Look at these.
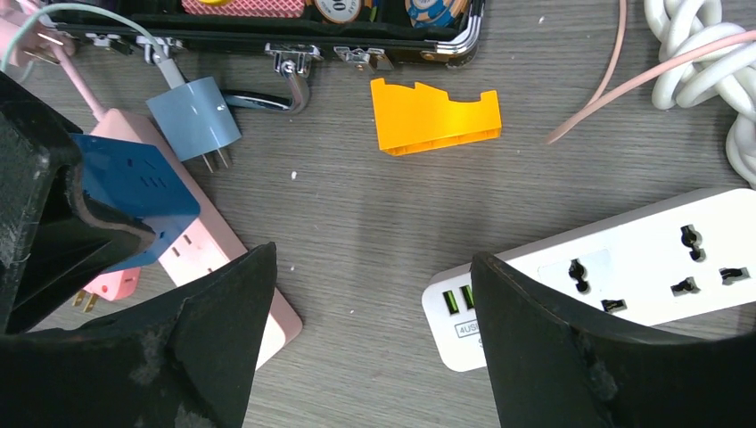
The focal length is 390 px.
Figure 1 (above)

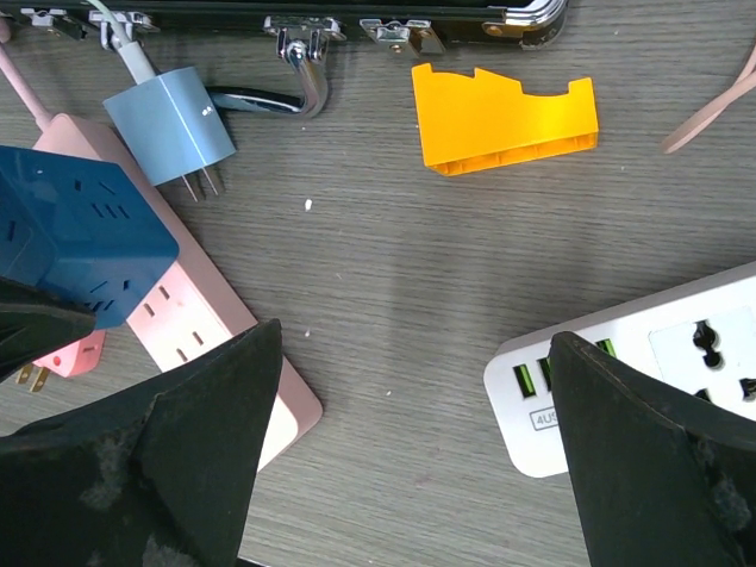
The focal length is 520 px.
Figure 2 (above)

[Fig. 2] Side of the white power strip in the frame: right.
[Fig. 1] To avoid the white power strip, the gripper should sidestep left.
